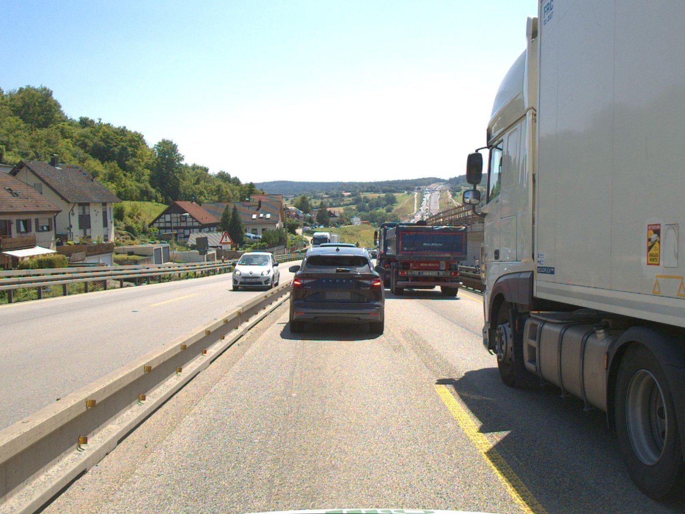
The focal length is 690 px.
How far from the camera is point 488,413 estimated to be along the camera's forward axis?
22.0ft

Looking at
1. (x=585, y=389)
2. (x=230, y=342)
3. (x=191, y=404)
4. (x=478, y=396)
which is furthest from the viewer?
(x=230, y=342)

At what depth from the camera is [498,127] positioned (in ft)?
29.1

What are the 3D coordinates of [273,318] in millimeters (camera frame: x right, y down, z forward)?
(-1591, 1367, 16023)

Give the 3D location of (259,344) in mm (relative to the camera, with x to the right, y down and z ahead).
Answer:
(-1377, 1383, 11468)

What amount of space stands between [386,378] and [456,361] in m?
1.60

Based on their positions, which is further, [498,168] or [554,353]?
[498,168]

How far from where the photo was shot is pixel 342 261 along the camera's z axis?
1247 centimetres

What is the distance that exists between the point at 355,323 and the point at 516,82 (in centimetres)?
581

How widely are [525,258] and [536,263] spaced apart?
1.01 ft

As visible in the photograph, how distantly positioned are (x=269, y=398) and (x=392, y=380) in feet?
5.87

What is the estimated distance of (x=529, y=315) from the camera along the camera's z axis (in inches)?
290

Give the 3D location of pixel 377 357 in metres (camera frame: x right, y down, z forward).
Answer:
(0.52, 1.41, 10.22)

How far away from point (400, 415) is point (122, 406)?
253 centimetres

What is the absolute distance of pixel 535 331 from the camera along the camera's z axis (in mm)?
7318

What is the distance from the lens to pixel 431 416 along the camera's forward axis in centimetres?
653

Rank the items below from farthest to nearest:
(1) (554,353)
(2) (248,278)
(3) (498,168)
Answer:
(2) (248,278), (3) (498,168), (1) (554,353)

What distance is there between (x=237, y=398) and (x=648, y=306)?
14.0 ft

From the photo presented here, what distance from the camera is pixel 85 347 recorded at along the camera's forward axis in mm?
11011

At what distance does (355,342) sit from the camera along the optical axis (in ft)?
38.8

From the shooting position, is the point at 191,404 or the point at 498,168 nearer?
the point at 191,404

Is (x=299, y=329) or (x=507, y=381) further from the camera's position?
(x=299, y=329)

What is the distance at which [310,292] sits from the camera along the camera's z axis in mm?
12292
